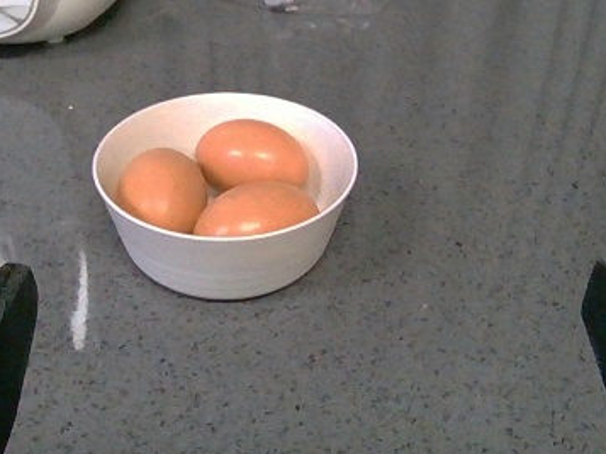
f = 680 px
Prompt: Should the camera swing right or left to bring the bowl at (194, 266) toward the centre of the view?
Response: Left.

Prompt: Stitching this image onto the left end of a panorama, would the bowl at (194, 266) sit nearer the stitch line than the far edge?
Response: No.

